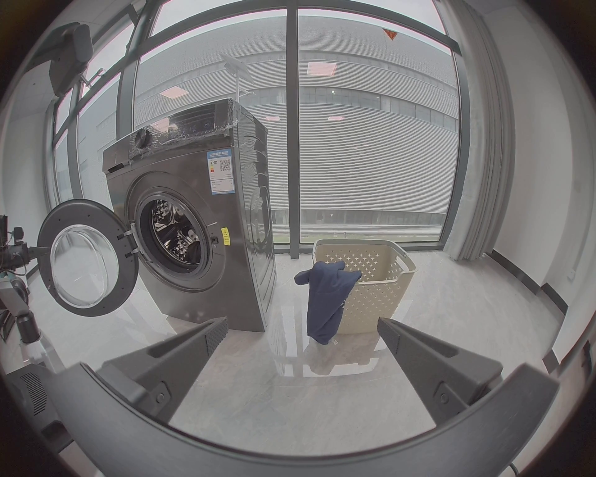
In this image, the depth of the surface at (175, 170) is roughly 351 millimetres.
Going straight from the surface at (323, 317) to the surface at (252, 164) covers 532 millimetres.
The range from the camera to the surface at (284, 263) is 1145 millimetres.
The distance from the surface at (175, 170) to the surface at (368, 163) is 1153 millimetres.
